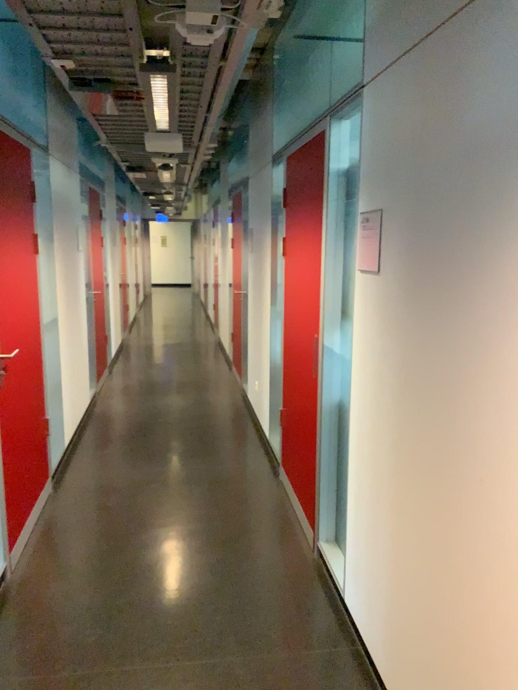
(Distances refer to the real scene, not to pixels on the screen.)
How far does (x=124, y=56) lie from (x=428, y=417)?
71.2 inches

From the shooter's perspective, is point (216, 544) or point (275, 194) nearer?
point (216, 544)

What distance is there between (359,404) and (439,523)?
2.34 ft

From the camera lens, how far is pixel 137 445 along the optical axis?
4527 millimetres

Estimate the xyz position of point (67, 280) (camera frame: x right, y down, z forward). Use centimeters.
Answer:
(-140, -42, 426)

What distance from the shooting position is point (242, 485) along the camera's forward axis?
3.81m

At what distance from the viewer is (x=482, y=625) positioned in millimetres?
1320

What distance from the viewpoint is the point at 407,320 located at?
68.2 inches

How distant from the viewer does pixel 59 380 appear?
397 centimetres

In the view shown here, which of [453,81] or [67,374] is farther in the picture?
[67,374]

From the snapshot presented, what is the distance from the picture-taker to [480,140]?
1295 mm

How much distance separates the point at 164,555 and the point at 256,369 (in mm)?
2002

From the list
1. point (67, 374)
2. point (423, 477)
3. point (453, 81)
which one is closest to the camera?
point (453, 81)

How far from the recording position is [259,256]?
452 cm

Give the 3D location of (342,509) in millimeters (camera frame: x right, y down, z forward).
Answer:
(360, 732, 2457)

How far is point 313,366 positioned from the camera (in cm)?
307

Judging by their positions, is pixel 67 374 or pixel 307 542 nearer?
pixel 307 542

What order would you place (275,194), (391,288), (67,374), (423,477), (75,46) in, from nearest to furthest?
(423,477)
(391,288)
(75,46)
(275,194)
(67,374)

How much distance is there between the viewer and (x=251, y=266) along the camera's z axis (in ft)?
16.0

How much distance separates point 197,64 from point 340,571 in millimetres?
2219

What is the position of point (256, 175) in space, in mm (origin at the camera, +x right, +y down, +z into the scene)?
(-12, -1256, 4469)

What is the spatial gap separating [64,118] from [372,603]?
3.80m

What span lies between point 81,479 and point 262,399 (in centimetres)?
148
